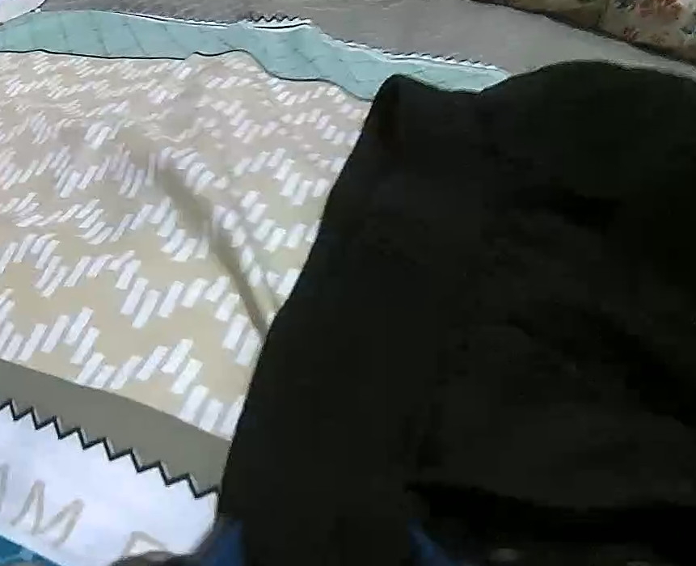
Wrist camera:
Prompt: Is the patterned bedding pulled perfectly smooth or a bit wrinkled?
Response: A bit wrinkled

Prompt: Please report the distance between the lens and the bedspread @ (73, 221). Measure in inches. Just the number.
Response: 9.6

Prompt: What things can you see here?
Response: Dark cloth, patterned bedding, floral fabric at the top corner, blue gripper tips

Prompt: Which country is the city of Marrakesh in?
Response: Morocco

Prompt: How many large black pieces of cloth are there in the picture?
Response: There is one large black piece of cloth.

